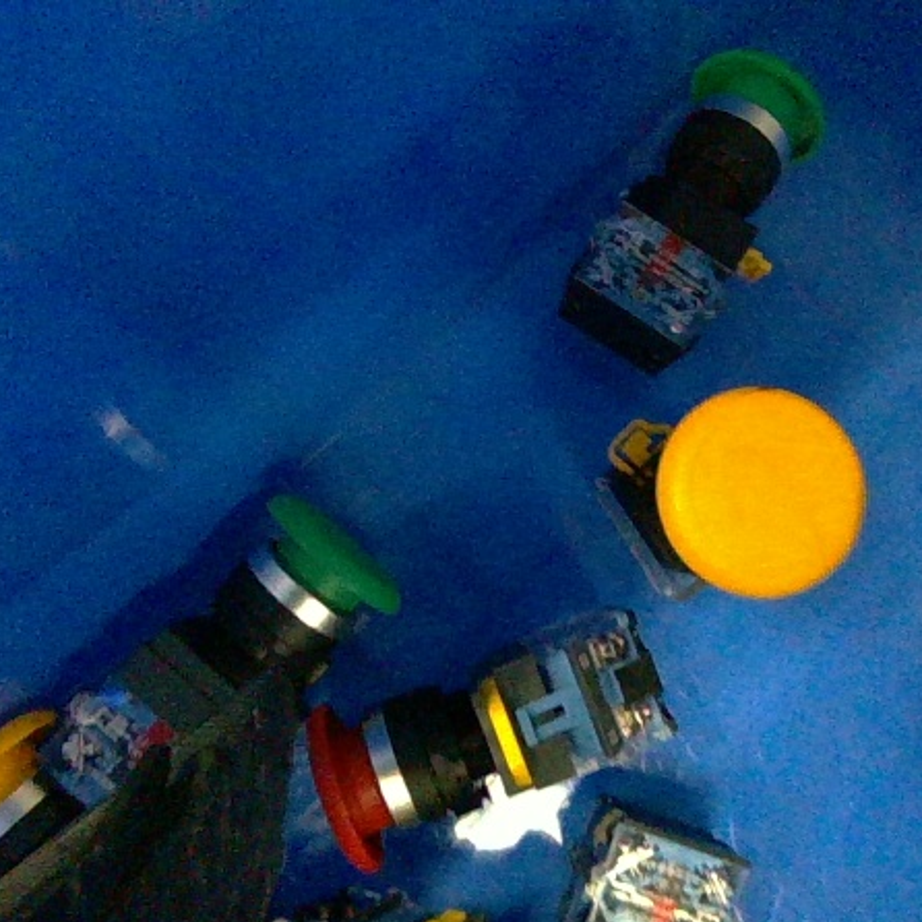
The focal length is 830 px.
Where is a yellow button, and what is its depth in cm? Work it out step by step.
Position in the image: (759, 490)
Endpoints: (656, 493), (867, 493)
Size in pixels = 867 - 656 = 211 px
Real size ~ 3.7 cm
Depth = focal length * real size / size in pixels = 830 * 3.7 / 211 = 14.6 cm
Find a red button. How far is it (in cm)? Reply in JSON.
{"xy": [422, 761], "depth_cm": 17.4}
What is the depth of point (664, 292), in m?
0.195
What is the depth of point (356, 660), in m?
0.196
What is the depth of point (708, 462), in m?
0.144
